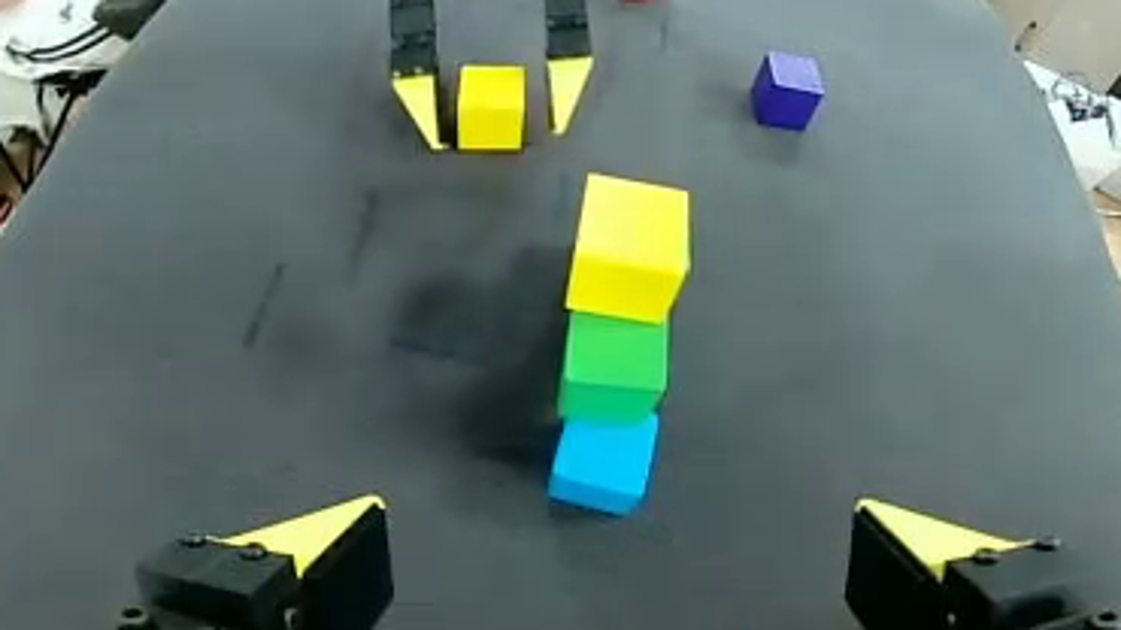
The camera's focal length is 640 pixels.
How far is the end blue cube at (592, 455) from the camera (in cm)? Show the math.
Real span ~ 3.0 cm
Edges: (559, 449), (648, 467)
Span in pixels = sqrt((648 - 559)**2 + (467 - 449)**2) = 91 px
Depth = focal length * real span / span in pixels = 640 * 3.0 / 91 = 21.1 cm
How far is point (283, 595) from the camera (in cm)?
6.2
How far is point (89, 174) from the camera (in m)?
0.252
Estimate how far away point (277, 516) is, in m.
0.196
